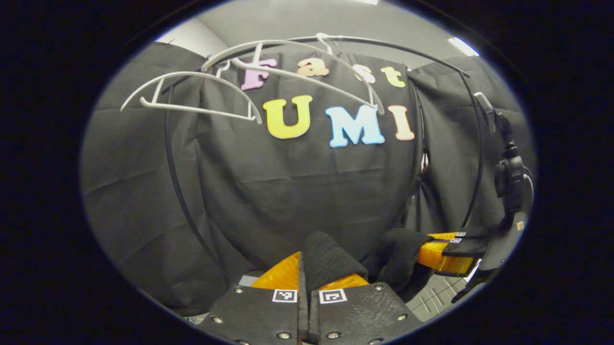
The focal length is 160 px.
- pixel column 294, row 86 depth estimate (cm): 90
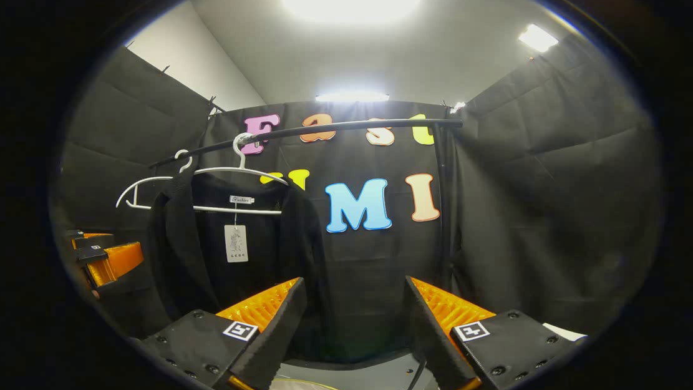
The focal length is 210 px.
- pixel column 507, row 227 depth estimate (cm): 67
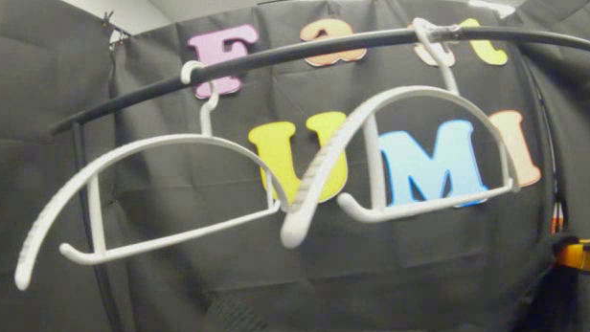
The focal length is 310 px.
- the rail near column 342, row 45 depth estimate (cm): 29
